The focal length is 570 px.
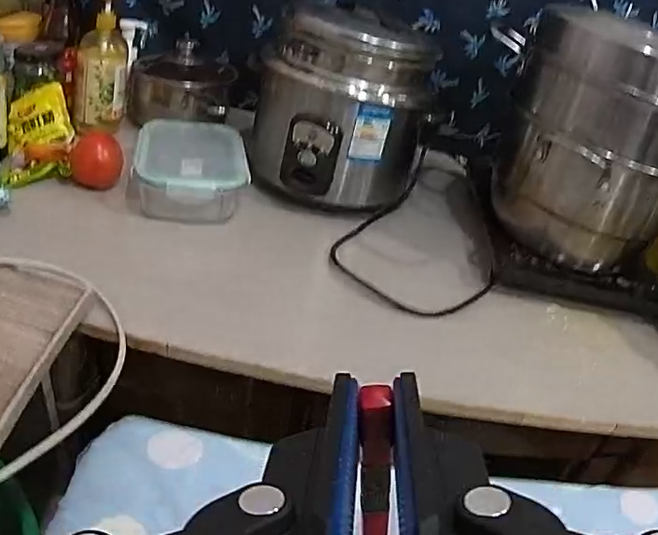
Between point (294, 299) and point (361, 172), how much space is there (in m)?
0.22

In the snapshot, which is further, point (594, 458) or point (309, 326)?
point (594, 458)

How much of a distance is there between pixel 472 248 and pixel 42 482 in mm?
667

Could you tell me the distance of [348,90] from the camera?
2.289 feet

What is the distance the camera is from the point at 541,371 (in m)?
0.61

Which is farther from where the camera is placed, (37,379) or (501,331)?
(501,331)

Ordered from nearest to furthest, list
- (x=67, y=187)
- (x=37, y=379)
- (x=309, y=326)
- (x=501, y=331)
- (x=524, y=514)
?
(x=524, y=514) → (x=37, y=379) → (x=309, y=326) → (x=501, y=331) → (x=67, y=187)

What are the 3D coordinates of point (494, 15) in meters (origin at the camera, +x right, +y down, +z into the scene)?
(0.278, -0.431, 0.884)

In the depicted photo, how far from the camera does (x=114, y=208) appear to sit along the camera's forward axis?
2.307 feet

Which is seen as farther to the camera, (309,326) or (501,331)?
(501,331)

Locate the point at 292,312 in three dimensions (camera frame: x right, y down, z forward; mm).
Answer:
(-39, 48, 610)

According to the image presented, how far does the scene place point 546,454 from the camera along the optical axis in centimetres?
75.5

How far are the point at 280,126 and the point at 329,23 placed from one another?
15.0cm

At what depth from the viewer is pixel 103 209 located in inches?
27.48

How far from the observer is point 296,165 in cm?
74.5

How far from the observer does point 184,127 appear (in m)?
0.79

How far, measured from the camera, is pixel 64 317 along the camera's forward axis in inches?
19.26

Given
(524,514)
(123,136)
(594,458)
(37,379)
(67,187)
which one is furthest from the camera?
(123,136)

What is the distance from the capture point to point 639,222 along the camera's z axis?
670 mm

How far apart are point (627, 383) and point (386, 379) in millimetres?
309

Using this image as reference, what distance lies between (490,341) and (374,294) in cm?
14.6

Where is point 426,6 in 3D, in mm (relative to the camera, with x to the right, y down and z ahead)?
(160, -443, 890)

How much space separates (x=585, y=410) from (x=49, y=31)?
0.94 metres
